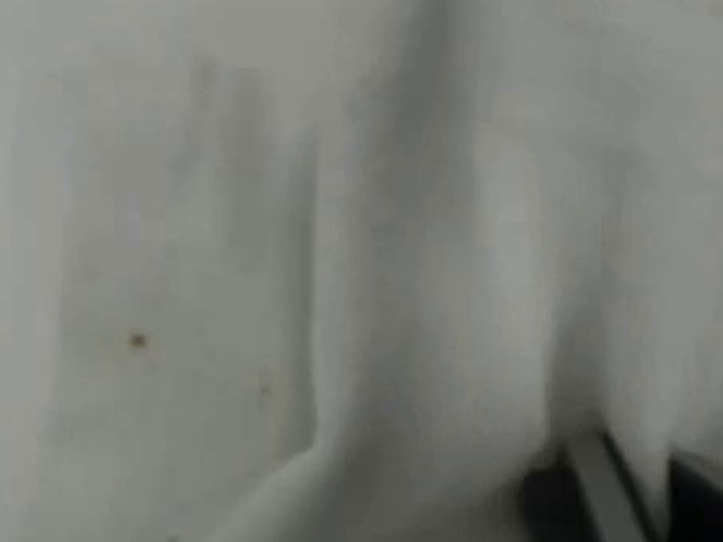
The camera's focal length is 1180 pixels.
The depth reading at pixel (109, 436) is 183 millimeters.
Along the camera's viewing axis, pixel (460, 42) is 163 millimeters out.
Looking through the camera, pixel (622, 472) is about 152 millimeters away.
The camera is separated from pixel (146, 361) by 182 millimeters.
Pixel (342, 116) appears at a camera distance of 161 millimeters.
